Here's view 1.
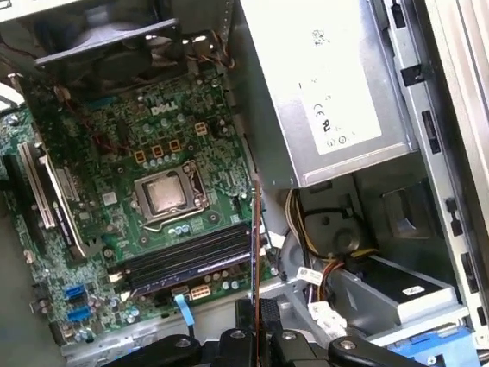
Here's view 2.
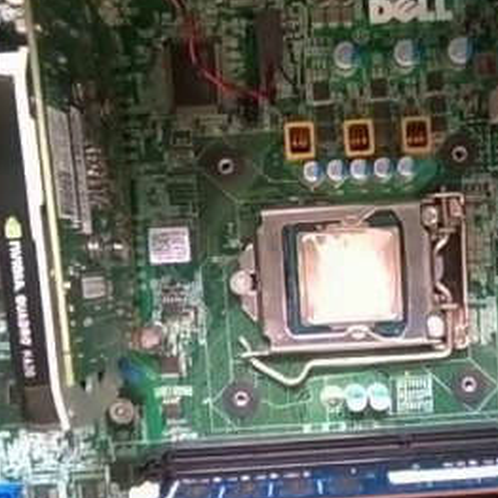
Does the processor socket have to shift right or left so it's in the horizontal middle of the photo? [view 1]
right
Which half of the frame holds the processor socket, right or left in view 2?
right
